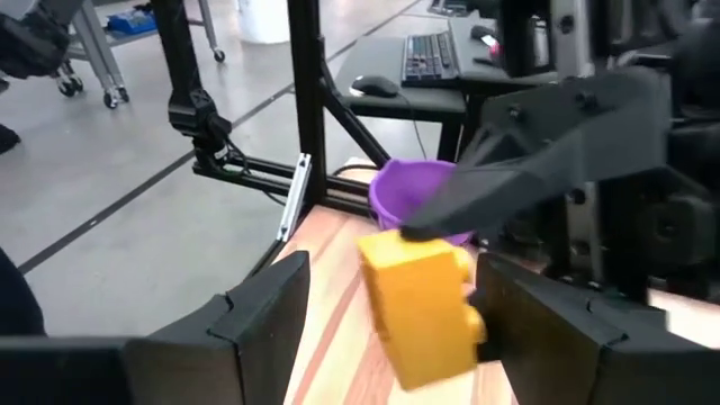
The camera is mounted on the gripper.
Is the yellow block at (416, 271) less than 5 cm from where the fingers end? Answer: Yep.
